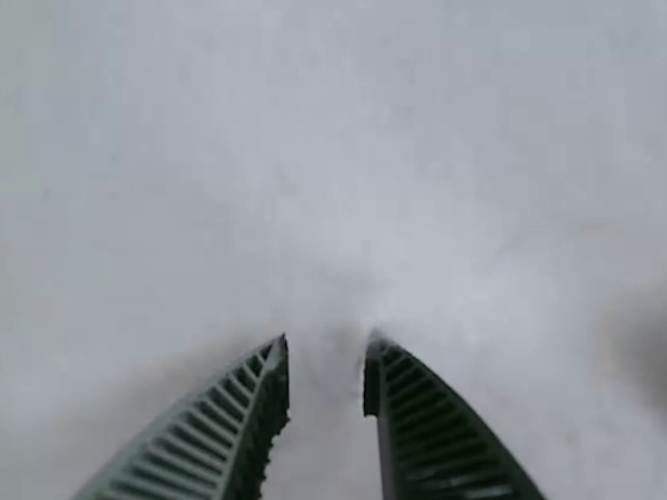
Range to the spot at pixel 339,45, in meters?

The camera is 0.133 m from the spot at pixel 339,45.

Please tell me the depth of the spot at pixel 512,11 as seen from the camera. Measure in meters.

Its depth is about 0.134 m.

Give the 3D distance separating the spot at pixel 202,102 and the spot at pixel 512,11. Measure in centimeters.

7.9 cm

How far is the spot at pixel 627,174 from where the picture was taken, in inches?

The spot at pixel 627,174 sits about 5.4 in away.

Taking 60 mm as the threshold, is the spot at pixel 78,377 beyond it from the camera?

yes

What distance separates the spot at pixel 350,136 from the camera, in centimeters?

I'd say 13.4 cm.

